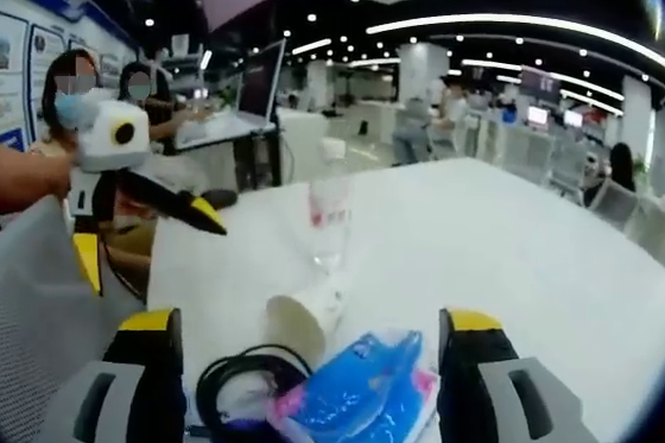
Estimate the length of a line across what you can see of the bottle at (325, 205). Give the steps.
True size ≈ 4.9 cm
Endpoints: (310, 206), (348, 205)
Size in the image = √((348 − 310)² + (206 − 205)²) = 38 px
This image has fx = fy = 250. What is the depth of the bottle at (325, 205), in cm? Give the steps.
Distance from the camera = focal length × true size ÷ size in the image = 250 × 4.9 ÷ 38 = 32.2 cm
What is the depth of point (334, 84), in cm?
486.2
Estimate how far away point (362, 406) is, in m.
0.13
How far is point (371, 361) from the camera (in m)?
0.18
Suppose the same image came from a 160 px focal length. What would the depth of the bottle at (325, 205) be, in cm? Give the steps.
Distance from the camera = focal length × true size ÷ size in the image = 160 × 4.9 ÷ 38 = 20.6 cm
